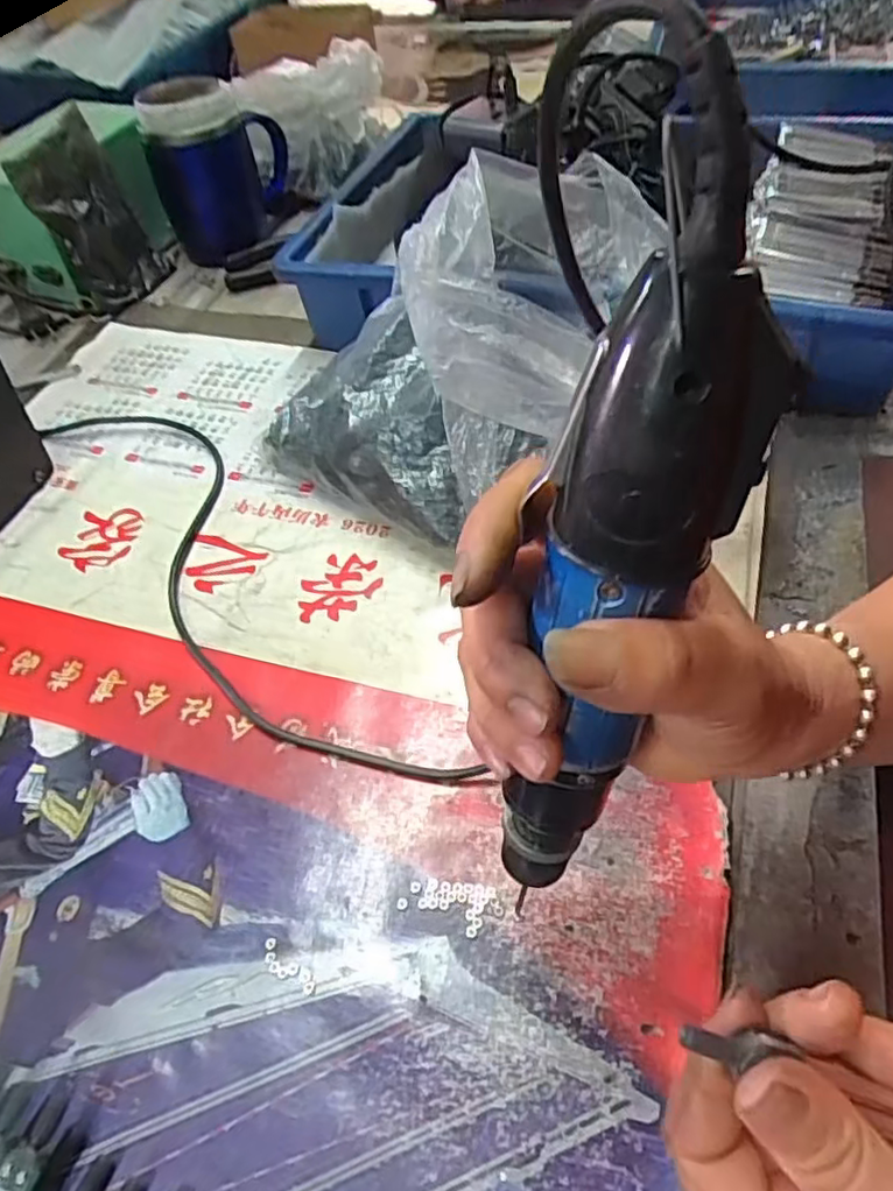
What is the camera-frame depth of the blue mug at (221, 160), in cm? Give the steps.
Edges: (211, 77), (211, 268)
Physical span across the line of sight ≈ 17.0 cm
Apparent span = 268 − 77 = 191 px
Focal length ≈ 740 px
Depth = focal length × physical span / apparent span = 740 × 17.0 / 191 = 65.9 cm
